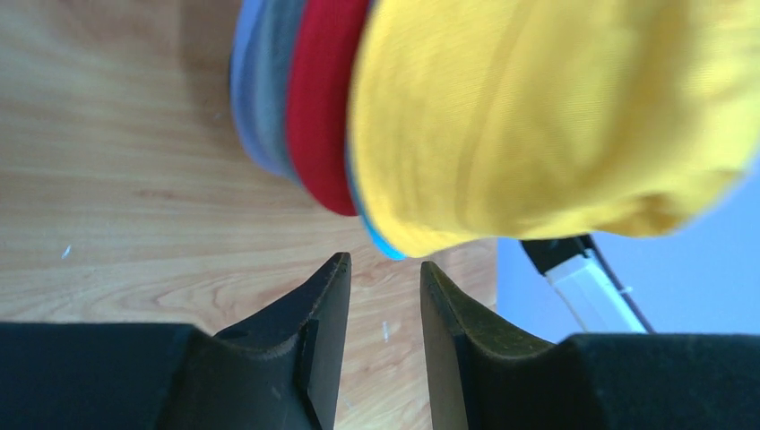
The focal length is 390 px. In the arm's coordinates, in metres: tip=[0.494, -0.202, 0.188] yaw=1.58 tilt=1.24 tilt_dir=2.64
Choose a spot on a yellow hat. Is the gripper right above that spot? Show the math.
Yellow hat: at (555, 121)
Going straight down, the gripper lands at: (168, 258)
Gap right in the image ≈ 0.027 m
Gap up in the image ≈ 0.055 m
Image right, in the arm's axes = (cos(yaw), sin(yaw)) = (cos(1.58), sin(1.58)) = (-0.009, 1.000)
Image up, in the arm's axes = (-sin(yaw), cos(yaw)) = (-1.000, -0.009)
Move = gap right · image right + gap up · image up = 0.027 · (-0.009, 1.000) + 0.055 · (-1.000, -0.009) = (-0.055, 0.027) m
Target = tip + move = (0.494, -0.202) + (-0.055, 0.027) = (0.439, -0.175) m
Distance to move = √((-0.055)² + 0.027²) = 0.061 m
Lined up (within 0.02 m)? 0.061 ≥ 0.02, so no
